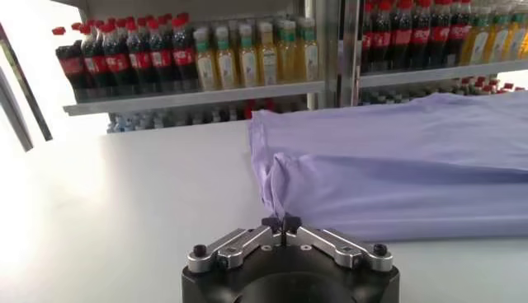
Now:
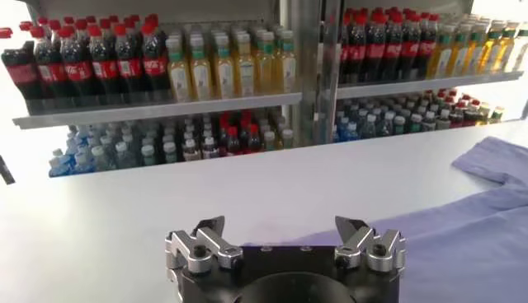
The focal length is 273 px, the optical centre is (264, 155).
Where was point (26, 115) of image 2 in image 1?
[74, 103]
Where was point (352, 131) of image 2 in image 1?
hidden
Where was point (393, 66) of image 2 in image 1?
[421, 52]
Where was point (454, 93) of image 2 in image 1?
[494, 82]
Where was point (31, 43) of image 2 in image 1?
[80, 41]
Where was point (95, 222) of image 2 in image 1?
[115, 166]
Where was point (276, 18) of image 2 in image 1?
[301, 11]
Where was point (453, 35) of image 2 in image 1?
[489, 17]
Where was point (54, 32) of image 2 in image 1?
[98, 30]
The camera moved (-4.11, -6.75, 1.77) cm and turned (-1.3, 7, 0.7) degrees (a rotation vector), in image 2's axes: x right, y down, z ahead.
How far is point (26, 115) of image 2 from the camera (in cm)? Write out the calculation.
Match in image 1: (74, 103)
Lens distortion: small
Corrected for the turn = (74, 103) rotated by (1.3, -7, -0.7) degrees = (18, 94)
Shift in y = 94 - 115 = -21 px
Pixels from centre = 94 - 155 = -61 px
Depth = (focal length * move down - pixels from centre * move ahead) / shift = (273 * (-6.75) - (-61) * 1.77) / (-21) = (-1842.75 - (-107.97)) / (-21) = -1734.78 / (-21) = 82.6 cm
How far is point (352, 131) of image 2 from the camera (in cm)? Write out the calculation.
Match in image 1: hidden, so can't triangulate
Estimated depth ~ 107.9 cm
